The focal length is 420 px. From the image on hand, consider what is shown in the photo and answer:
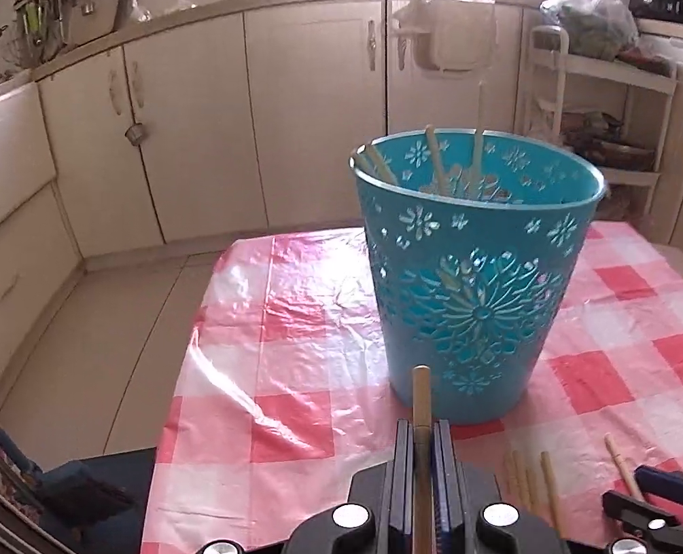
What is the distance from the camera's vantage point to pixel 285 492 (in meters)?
0.220

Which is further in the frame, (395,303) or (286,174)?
(286,174)

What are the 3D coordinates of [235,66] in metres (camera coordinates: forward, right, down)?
(1.009, -0.304, -0.568)

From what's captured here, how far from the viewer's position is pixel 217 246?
133.0 cm

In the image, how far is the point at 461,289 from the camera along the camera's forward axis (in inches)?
7.21

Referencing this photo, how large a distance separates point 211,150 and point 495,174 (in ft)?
3.455

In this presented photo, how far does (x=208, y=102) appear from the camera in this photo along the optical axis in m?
1.062

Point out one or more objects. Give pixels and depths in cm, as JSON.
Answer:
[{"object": "teal cut-out basket", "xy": [473, 267], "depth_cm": 17.4}]

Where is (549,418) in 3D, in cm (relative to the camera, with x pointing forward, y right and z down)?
(24.1, 13.7, 9.3)

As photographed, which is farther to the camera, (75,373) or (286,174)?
(286,174)

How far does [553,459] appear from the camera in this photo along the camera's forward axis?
0.214 meters

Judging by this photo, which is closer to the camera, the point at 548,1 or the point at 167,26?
the point at 548,1

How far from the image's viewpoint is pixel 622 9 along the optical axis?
2.148 feet

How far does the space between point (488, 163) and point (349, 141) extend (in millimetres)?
928

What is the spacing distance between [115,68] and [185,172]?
40.5 cm

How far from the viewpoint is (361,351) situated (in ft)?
1.033

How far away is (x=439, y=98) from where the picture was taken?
105.0 cm

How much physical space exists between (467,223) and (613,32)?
930 millimetres
